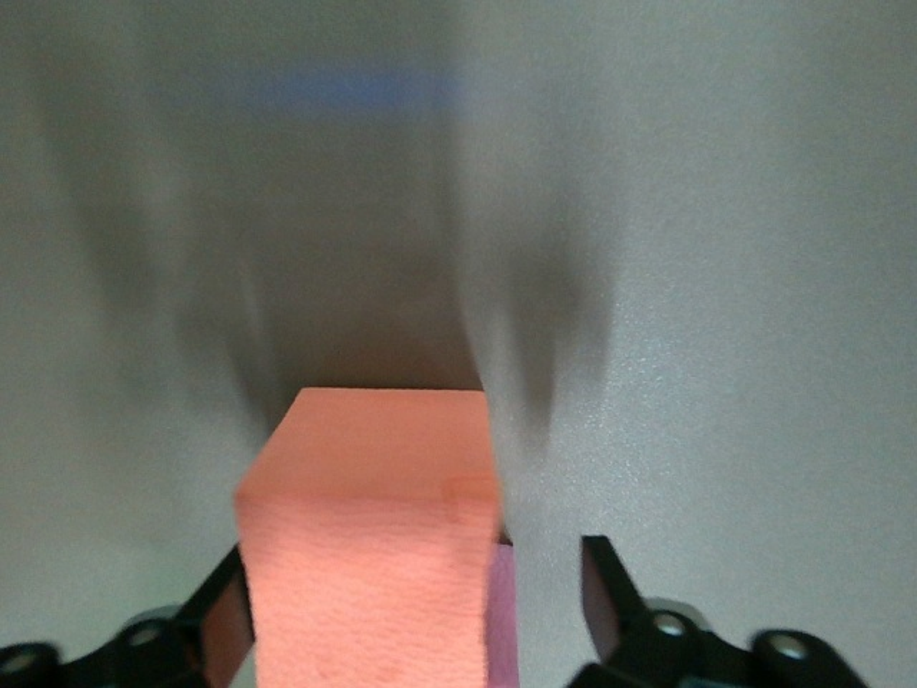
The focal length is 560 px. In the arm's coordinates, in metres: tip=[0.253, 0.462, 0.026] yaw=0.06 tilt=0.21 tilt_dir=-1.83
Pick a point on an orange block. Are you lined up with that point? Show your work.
Orange block: pixel (367, 502)
Where the gripper would land: (425, 548)
Offset right in the picture ≈ -0.008 m
Offset up in the picture ≈ 0.037 m
Picture right, in the arm's axes = (cos(yaw), sin(yaw)) = (cos(0.06), sin(0.06)) = (0.998, 0.060)
Picture up, in the arm's axes = (-sin(yaw), cos(yaw)) = (-0.060, 0.998)
Move = offset right × picture right + offset up × picture up = -0.008 × (0.998, 0.060) + 0.037 × (-0.060, 0.998) = (-0.010, 0.036) m
New position = tip + move = (0.253, 0.462) + (-0.010, 0.036) = (0.243, 0.498) m
Distance to move = √((-0.010)² + 0.036²) = 0.037 m
Lined up (within 0.02 m)? 0.037 ≥ 0.02, so no
